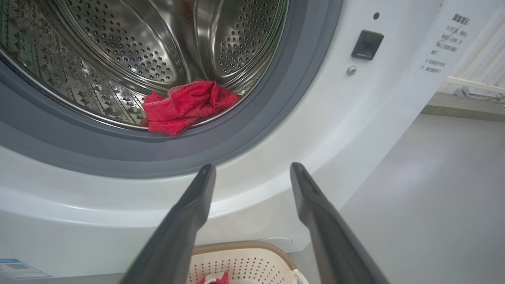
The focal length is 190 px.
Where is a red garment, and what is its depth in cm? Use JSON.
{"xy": [185, 105], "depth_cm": 24.0}
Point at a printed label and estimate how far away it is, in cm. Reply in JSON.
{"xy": [446, 43], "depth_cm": 14.8}
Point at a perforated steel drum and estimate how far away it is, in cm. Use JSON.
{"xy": [130, 51], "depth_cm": 43.7}
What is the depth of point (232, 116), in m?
0.234
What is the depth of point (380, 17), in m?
0.144
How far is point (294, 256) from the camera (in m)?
0.442
